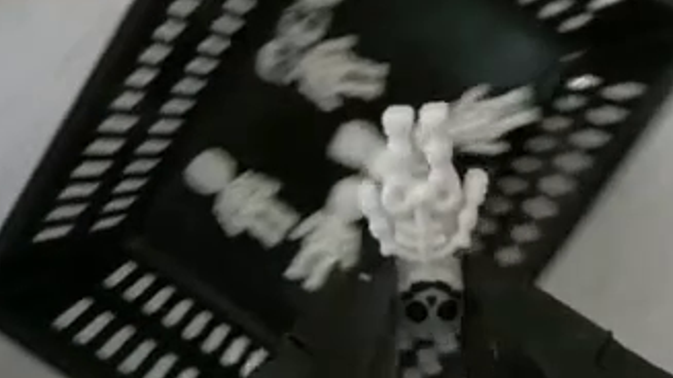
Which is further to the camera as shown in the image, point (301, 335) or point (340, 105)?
point (340, 105)

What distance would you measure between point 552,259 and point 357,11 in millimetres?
90

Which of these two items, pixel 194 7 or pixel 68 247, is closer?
pixel 194 7

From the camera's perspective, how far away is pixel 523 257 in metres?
0.16

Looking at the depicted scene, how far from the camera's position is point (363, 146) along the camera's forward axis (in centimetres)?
19.3

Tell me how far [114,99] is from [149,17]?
0.02 meters

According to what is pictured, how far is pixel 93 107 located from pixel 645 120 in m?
0.13

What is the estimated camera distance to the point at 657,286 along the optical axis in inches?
8.02

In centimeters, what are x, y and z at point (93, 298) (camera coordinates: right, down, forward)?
(-6.7, 3.0, 18.9)

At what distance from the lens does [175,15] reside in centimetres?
16.2

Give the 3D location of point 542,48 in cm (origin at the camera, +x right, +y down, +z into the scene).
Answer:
(6.0, -4.1, 18.9)

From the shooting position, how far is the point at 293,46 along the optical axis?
7.56 inches

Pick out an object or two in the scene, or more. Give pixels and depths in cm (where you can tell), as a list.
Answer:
- white skeleton trinket [420,192]
- black tray [320,142]: 19.9 cm

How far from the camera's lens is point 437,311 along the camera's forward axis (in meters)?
0.10

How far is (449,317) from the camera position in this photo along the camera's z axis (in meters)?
0.10

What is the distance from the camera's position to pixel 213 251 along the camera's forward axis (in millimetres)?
211

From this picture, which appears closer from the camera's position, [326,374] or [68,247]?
[326,374]

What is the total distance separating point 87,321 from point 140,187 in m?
0.04
